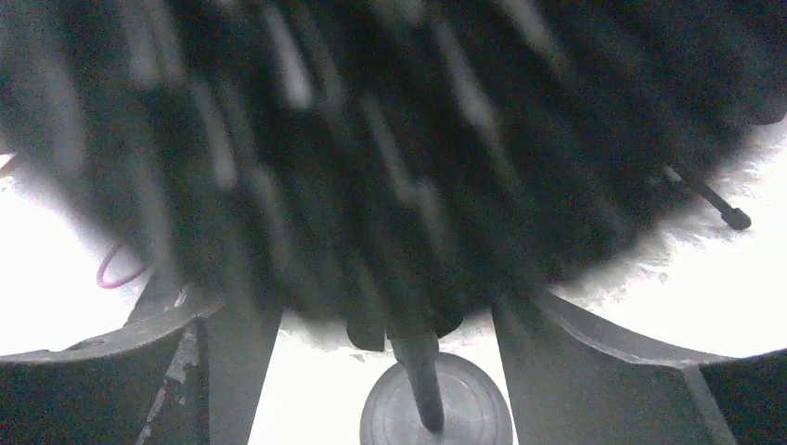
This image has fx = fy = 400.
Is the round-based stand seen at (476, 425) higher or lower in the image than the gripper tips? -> The round-based stand seen at (476, 425) is lower in the image.
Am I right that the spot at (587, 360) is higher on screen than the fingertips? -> No.
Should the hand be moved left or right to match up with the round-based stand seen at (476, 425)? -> The answer is right.
